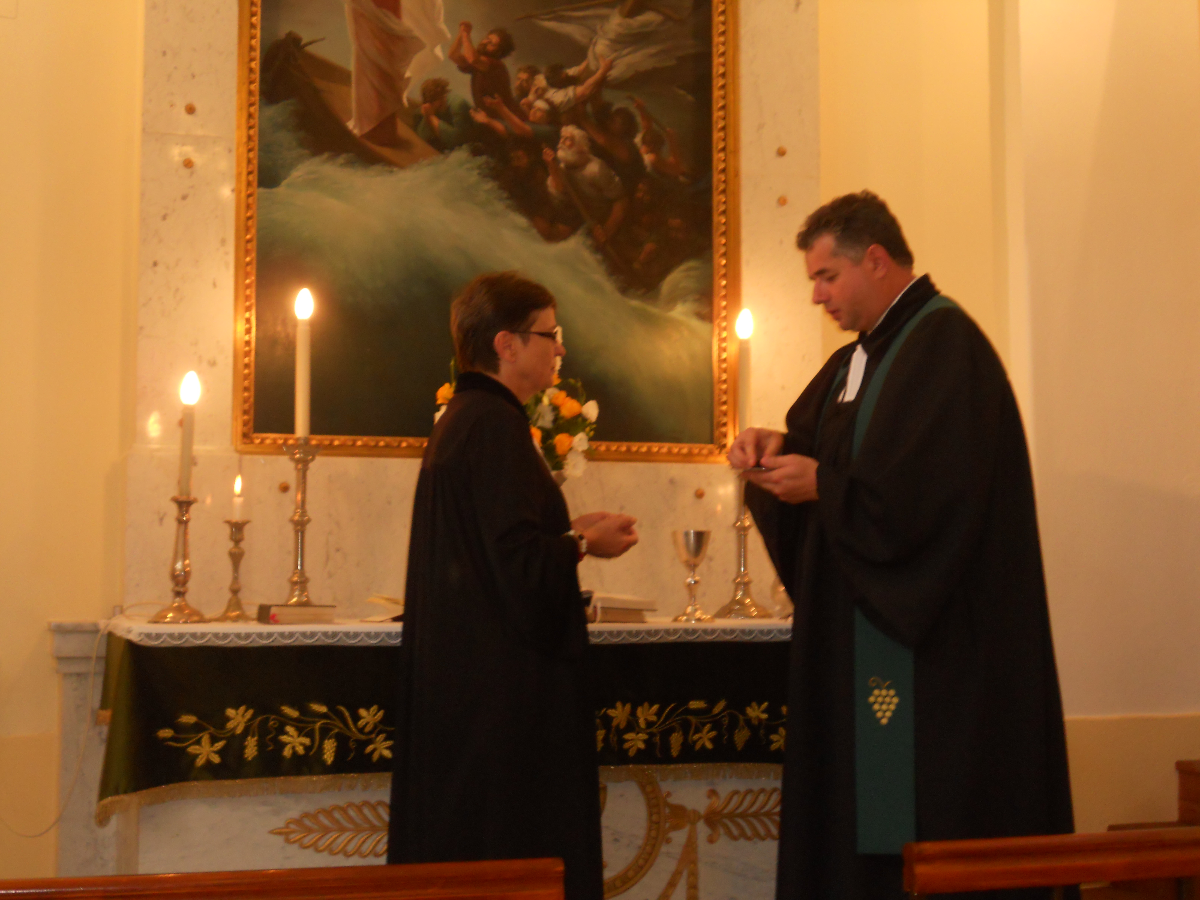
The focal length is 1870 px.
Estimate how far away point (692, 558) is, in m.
4.244
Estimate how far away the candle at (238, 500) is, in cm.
405.0
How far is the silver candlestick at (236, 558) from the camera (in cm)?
405.0
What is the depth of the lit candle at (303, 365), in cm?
420.0
